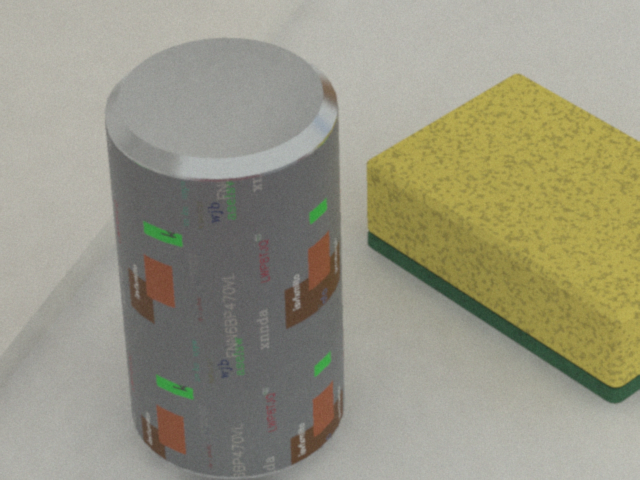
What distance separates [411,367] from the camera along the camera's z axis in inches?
32.44

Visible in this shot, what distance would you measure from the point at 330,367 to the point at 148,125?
0.334ft

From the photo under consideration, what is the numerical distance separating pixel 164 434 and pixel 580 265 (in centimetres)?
13.9

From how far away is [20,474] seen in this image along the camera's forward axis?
2.592 feet

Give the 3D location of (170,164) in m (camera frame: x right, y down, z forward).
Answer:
(-0.041, -0.021, 0.712)

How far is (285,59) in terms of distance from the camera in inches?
29.34

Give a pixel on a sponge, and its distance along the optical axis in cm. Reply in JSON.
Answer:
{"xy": [523, 226], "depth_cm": 82.0}

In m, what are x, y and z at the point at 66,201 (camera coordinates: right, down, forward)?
(-0.085, -0.013, 0.874)

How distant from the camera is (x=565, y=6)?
0.980 m

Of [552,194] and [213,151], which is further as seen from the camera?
[552,194]

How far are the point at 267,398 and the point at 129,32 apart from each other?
0.761ft

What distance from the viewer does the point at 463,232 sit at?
32.47 inches

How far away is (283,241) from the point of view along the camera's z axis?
2.391 feet

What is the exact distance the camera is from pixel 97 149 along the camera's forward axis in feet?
2.942

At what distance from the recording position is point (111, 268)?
866mm

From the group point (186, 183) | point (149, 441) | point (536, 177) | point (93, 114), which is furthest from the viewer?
point (93, 114)

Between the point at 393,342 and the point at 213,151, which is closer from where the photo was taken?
the point at 213,151

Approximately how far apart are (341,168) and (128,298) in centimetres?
16.5
